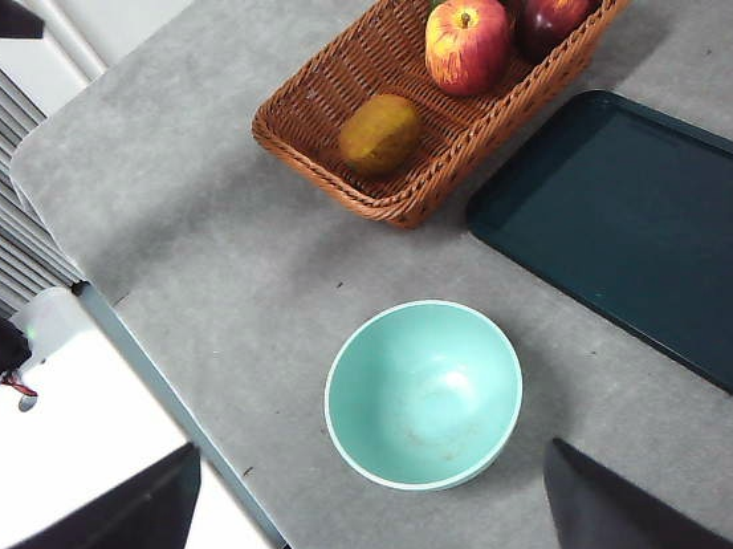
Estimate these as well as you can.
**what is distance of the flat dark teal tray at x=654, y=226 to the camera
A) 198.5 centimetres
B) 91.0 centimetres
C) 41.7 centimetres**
C

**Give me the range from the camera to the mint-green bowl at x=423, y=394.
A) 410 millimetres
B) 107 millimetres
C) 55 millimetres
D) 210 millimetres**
A

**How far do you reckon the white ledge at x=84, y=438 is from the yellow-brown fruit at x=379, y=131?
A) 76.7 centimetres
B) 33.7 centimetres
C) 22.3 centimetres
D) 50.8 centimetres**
B

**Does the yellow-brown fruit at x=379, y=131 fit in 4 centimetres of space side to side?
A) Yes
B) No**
B

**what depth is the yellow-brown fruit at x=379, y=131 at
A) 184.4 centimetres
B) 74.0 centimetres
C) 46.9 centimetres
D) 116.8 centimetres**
C

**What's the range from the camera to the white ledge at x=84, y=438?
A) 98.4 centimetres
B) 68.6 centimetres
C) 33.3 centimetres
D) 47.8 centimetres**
D

